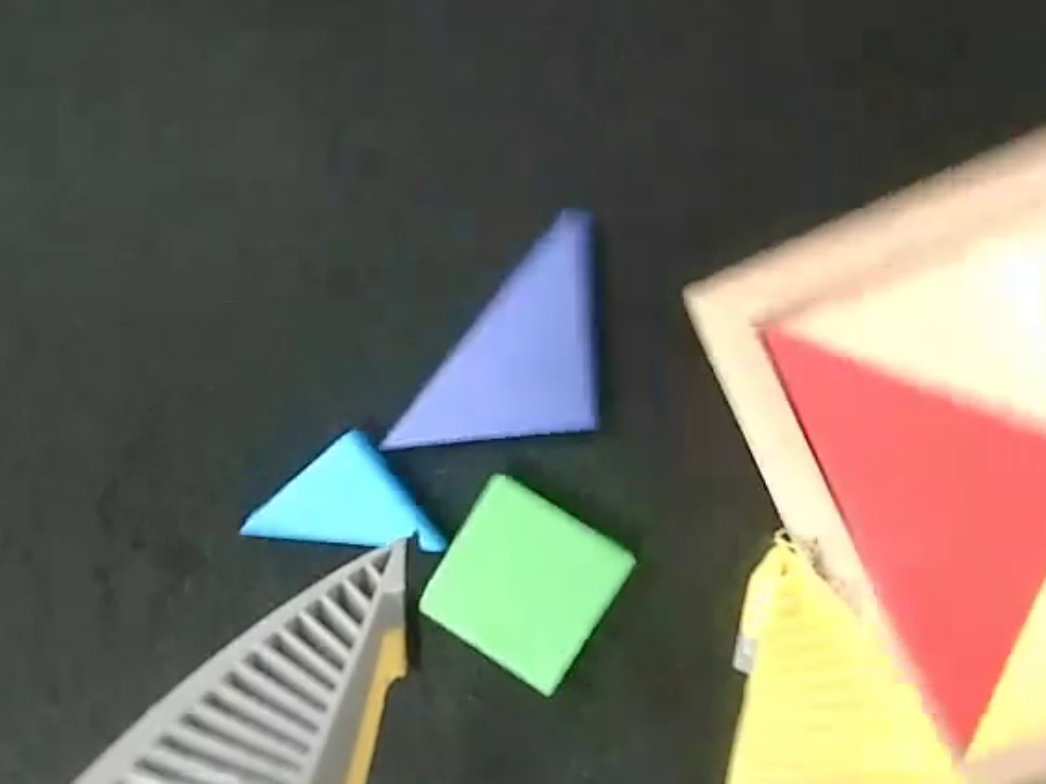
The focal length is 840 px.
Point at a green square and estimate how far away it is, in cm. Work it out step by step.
Location: (526, 578)
Endpoints: (453, 539), (593, 627)
Size in the image = sqrt((593 - 453)^2 + (627 - 539)^2) = 165 px
True size ≈ 3.4 cm
Depth = focal length * true size / size in the image = 840 * 3.4 / 165 = 17.3 cm
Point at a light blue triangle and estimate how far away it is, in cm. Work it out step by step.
Location: (335, 502)
Endpoints: (341, 543), (350, 432)
Size in the image = sqrt((350 - 341)^2 + (543 - 432)^2) = 111 px
True size ≈ 2.4 cm
Depth = focal length * true size / size in the image = 840 * 2.4 / 111 = 18.2 cm
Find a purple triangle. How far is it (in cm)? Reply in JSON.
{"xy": [513, 363], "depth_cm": 17.9}
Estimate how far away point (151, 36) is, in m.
0.201
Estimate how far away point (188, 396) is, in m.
0.200
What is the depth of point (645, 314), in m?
0.181
